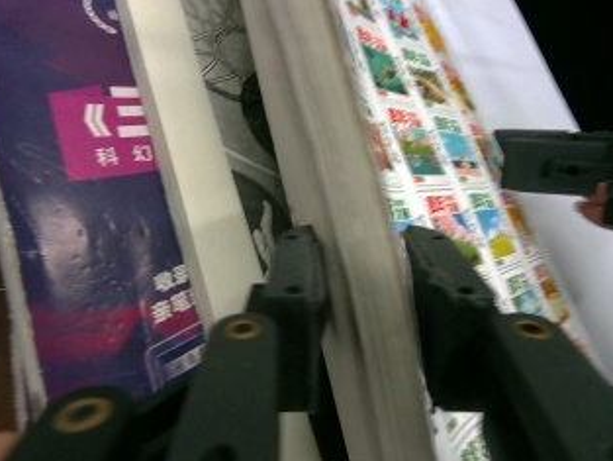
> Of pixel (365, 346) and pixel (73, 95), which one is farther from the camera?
pixel (73, 95)
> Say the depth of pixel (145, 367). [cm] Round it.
approx. 10 cm
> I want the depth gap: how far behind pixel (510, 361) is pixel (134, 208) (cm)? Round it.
approx. 5 cm
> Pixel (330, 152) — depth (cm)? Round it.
approx. 9 cm
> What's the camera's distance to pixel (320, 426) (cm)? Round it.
approx. 10 cm
